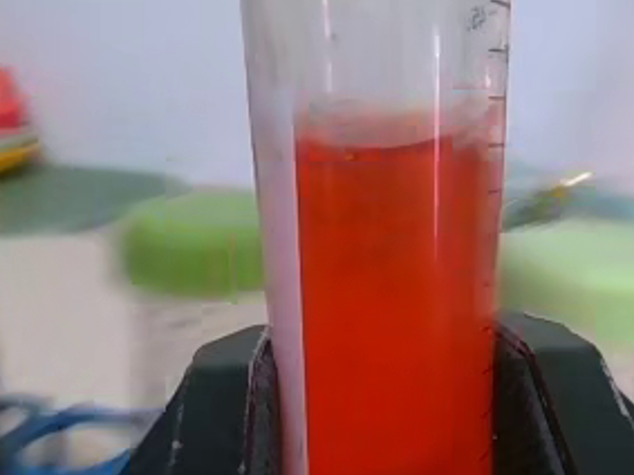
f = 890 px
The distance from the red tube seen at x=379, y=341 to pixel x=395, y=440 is 1.0 cm.
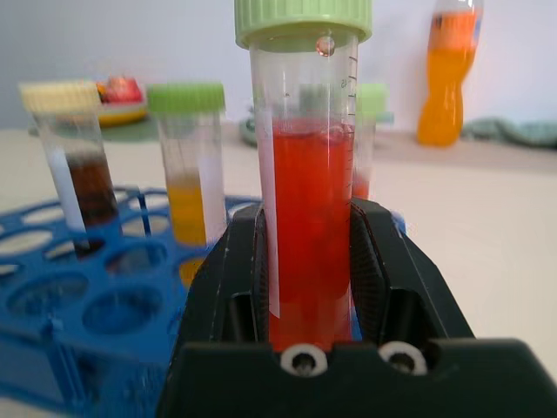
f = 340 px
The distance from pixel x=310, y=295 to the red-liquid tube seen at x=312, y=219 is 2.2 cm.
